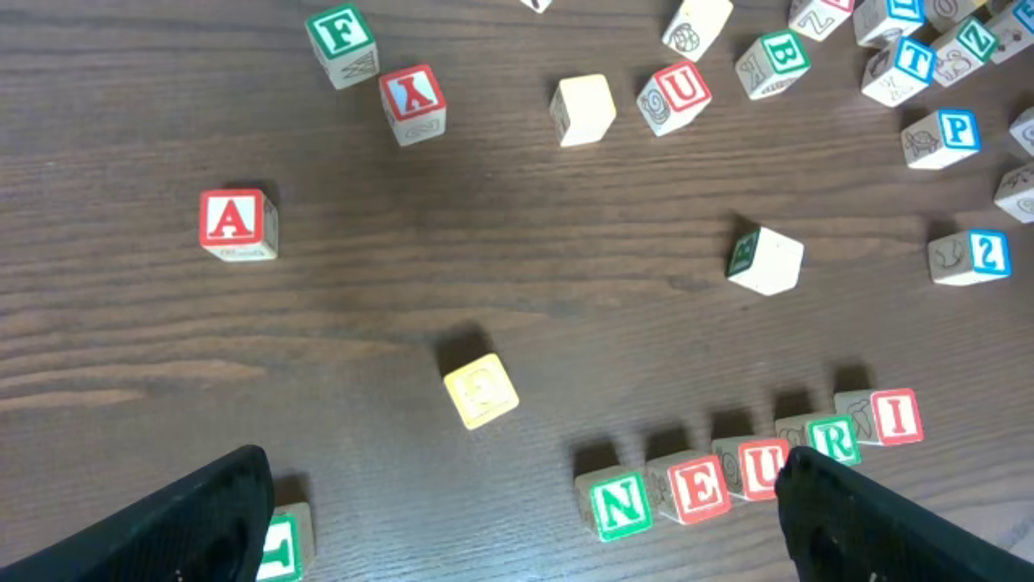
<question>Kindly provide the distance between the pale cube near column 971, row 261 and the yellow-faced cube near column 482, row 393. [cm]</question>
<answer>~33.0 cm.</answer>
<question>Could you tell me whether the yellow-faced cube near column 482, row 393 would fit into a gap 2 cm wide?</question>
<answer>No.</answer>
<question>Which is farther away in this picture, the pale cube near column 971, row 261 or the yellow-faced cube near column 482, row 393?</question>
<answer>The pale cube.</answer>
